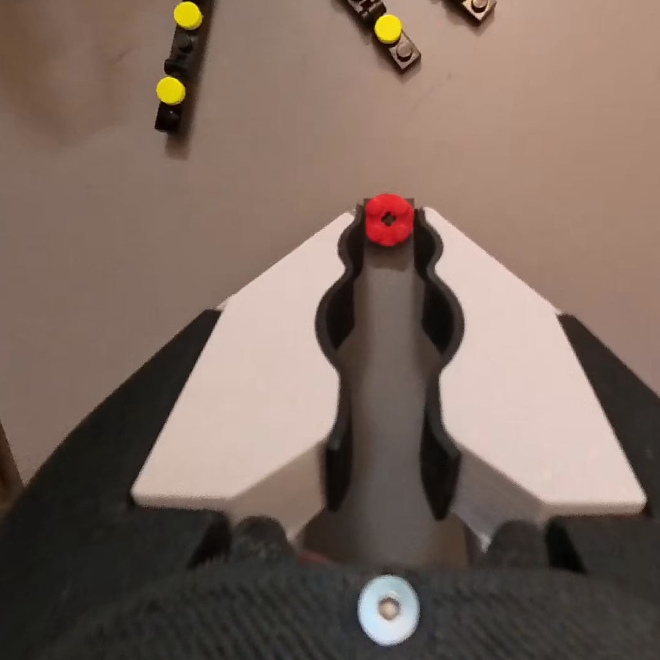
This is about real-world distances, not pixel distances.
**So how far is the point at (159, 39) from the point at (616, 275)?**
Straight line: 166 millimetres.

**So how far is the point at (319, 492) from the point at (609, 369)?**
Straight line: 49 millimetres.

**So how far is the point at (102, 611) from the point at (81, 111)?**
Straight line: 161 millimetres.

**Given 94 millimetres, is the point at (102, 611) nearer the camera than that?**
Yes

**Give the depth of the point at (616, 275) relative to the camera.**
Somewhere near 150 millimetres.

